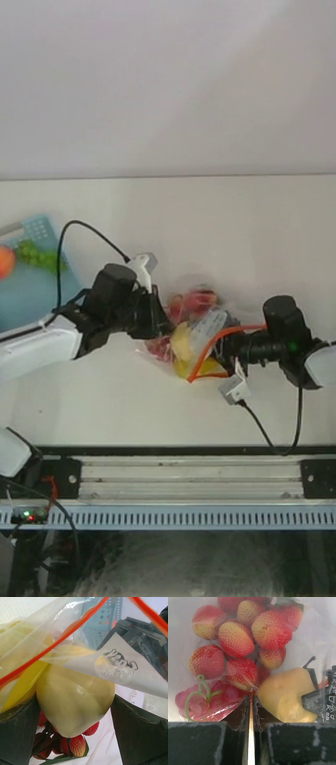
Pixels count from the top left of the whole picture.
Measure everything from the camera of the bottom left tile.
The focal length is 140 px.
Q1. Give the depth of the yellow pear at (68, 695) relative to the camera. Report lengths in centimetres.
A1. The depth is 11.4 centimetres.

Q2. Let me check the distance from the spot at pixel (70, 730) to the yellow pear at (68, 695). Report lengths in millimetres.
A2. Just about 40 millimetres.

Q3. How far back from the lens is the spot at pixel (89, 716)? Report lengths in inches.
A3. The camera is 4.8 inches from the spot at pixel (89, 716).

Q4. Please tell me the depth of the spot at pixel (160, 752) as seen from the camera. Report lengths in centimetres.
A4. Roughly 6.5 centimetres.

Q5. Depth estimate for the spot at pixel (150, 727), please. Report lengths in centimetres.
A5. About 7.0 centimetres from the camera.

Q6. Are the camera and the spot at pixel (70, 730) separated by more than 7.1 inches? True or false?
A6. false

